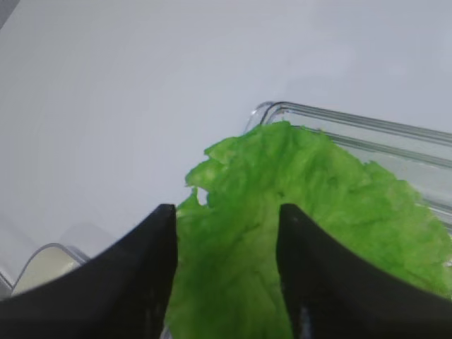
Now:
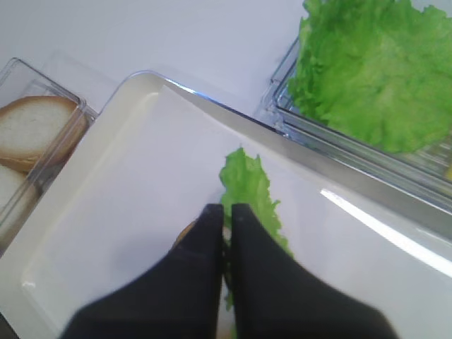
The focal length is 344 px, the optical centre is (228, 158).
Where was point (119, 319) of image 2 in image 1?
on the gripper
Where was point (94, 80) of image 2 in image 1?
[18, 242]
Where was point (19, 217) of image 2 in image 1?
out of view
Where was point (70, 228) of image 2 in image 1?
out of view
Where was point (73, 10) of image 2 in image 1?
[8, 154]
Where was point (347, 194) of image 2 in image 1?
out of view
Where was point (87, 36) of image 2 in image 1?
[17, 185]
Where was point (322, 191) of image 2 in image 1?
out of view
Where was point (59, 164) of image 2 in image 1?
out of view
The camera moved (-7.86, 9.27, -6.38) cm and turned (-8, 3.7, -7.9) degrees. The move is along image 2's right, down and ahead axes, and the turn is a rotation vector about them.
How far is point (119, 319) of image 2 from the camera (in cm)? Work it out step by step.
In image 1: it moves with the camera, so can't triangulate
Depth: about 5.2 cm
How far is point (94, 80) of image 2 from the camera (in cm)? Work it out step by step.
In image 1: (18, 242)
Lens distortion: small
Corrected for the turn = (18, 242) rotated by (8, -3.7, 7.9) degrees = (-16, 163)
Parallax in x = -16 - 94 = -110 px
Pixels from centre = -16 - 228 = -244 px
Depth = (focal length * move right - pixels from centre * move ahead) / parallax = (344 * (-7.86) - (-244) * (-6.38)) / (-110) = (-2703.84 - 1556.72) / (-110) = -4260.56 / (-110) = 38.7 cm
